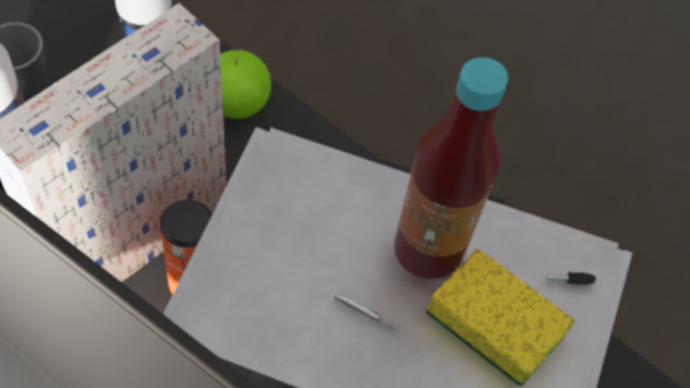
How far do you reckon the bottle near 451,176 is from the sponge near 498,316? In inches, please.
5.6 inches
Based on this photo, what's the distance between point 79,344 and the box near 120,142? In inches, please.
10.4 inches
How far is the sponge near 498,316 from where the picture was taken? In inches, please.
31.5 inches
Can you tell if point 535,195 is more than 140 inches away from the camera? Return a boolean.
False
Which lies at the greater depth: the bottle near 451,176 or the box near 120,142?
The box
